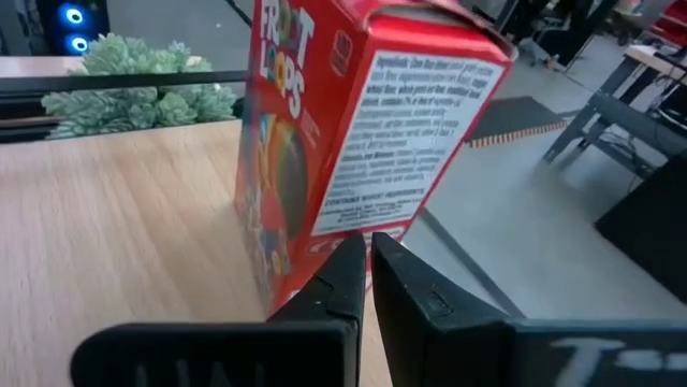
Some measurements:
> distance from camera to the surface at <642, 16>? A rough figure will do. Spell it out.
Three hundred thirteen centimetres
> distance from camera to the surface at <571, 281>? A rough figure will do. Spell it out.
One hundred fifty-seven centimetres
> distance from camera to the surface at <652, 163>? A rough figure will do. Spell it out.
Two hundred nine centimetres
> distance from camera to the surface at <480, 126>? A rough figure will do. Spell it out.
Two hundred forty-two centimetres
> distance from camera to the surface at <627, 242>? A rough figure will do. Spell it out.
One hundred eighty centimetres
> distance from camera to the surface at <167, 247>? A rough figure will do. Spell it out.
Fifteen centimetres
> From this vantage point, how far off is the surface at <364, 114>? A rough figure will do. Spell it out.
Seven centimetres
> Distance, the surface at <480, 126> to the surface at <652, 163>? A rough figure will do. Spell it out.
One hundred one centimetres
